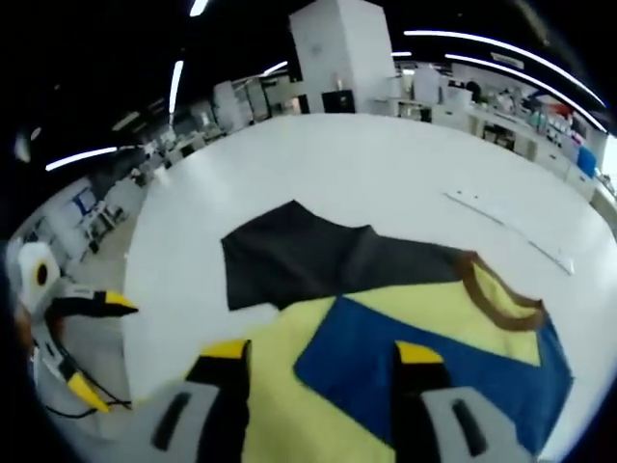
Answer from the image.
Prompt: Not the pixel distance, the real one: how far is the spot at column 172, row 253 from the spot at column 428, row 104?
Response: approximately 242.1 cm

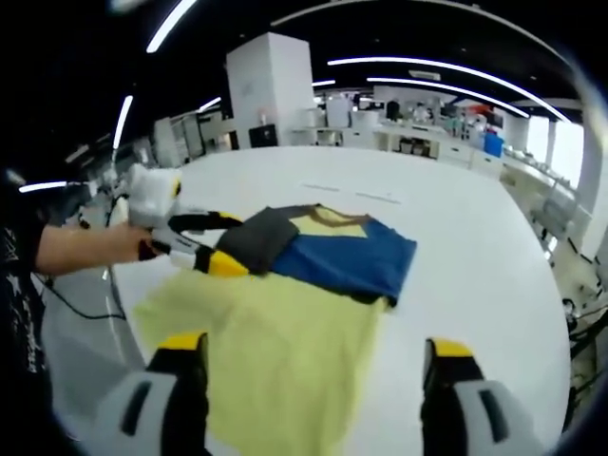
Prompt: Not the pixel distance, the real one: how far is the spot at column 248, row 223 from the spot at column 318, row 110?
Response: approximately 264.1 cm

